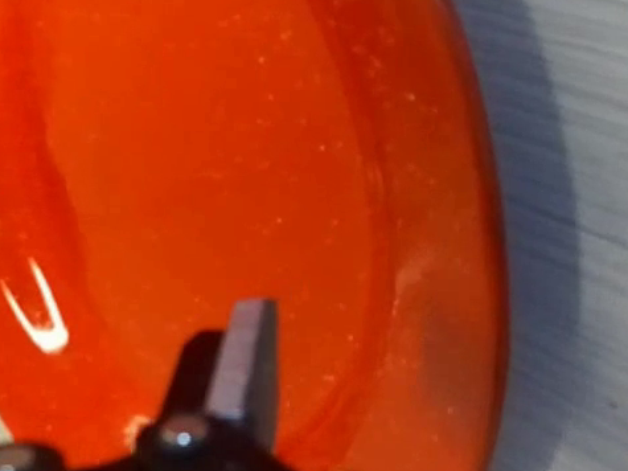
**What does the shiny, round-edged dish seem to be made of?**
Glossy plastic, by the look of it

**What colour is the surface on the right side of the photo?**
Greyish blue

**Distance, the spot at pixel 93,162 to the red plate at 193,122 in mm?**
About 53 millimeters

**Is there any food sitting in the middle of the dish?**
No

